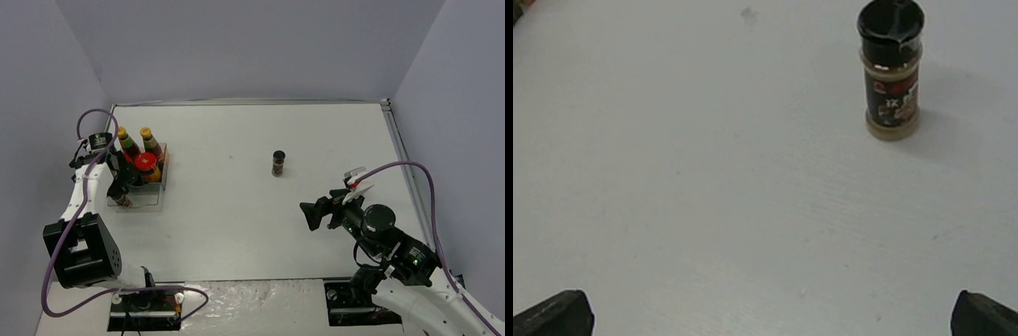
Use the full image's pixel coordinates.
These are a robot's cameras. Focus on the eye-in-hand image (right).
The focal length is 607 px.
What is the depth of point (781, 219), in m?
0.43
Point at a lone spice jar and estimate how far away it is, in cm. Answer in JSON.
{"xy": [891, 68], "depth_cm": 38.2}
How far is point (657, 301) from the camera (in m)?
0.42
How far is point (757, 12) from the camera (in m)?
0.54
